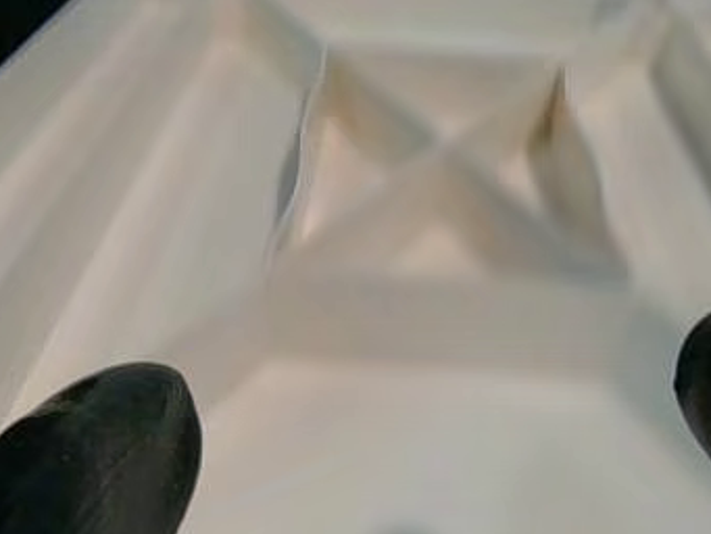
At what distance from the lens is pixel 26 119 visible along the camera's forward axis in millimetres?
278

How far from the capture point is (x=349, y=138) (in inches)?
12.28

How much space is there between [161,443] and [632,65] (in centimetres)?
35.6

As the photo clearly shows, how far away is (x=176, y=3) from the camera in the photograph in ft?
1.314

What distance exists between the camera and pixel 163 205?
0.919 feet

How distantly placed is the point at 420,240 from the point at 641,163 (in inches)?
4.39

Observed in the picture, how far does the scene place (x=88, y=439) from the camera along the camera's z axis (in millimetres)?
78

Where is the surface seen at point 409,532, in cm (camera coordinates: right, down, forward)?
(1.1, 5.5, 17.3)

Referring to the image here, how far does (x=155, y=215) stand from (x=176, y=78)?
10.3 centimetres

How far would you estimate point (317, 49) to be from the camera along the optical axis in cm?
33.9

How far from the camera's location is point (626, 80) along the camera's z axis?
0.387 meters

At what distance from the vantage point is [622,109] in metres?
0.362

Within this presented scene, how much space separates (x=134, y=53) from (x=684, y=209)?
22.7 cm

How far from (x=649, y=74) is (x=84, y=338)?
0.288 m

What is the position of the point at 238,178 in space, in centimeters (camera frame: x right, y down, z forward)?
(-4.0, -3.1, 29.4)

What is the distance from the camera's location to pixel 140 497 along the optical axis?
0.273 ft

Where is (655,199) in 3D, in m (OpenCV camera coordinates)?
(0.106, -0.024, 0.296)
